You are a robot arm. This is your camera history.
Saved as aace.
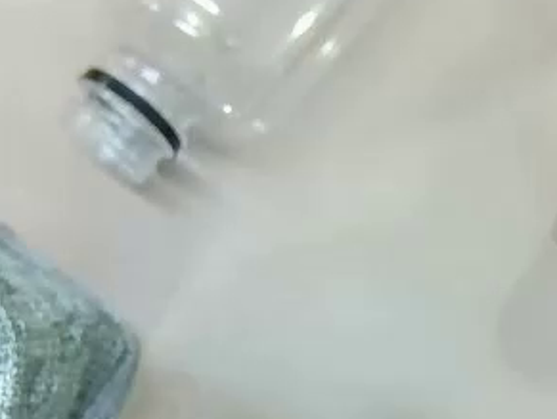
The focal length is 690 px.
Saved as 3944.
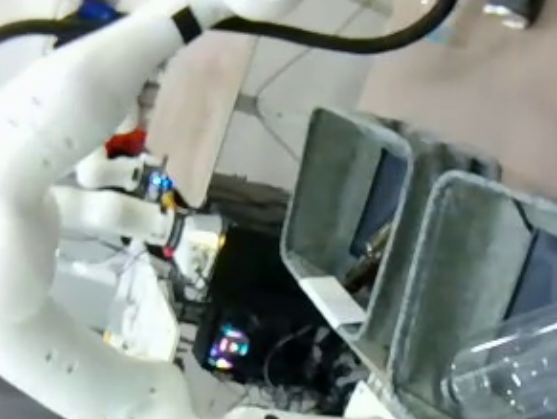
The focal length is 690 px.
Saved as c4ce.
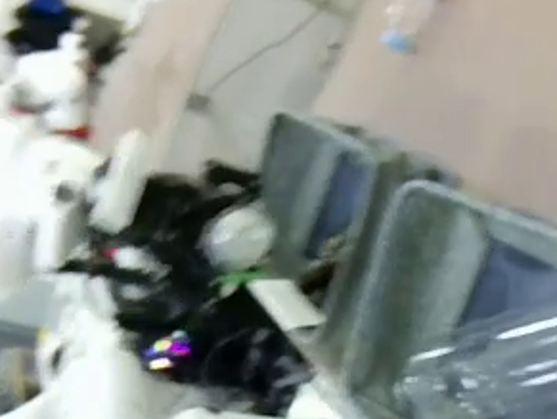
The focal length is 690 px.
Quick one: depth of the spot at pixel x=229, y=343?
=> Somewhere near 240.4 cm.
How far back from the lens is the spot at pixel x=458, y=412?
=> Close to 61.5 cm.
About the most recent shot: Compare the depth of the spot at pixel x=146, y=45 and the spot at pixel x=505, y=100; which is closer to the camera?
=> The nearer one is the spot at pixel x=505, y=100.
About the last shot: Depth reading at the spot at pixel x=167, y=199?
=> That's 61.7 cm.
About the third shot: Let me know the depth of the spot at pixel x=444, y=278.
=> Somewhere near 66.0 cm.
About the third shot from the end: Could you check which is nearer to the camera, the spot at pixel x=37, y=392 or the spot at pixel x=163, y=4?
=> The closer one is the spot at pixel x=37, y=392.
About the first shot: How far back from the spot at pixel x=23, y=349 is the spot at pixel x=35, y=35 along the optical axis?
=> It's 13.1 cm farther away.
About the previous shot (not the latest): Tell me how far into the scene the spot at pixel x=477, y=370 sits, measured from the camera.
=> About 63.3 cm from the camera.
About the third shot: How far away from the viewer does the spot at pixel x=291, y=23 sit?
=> I'd say 236.6 cm.
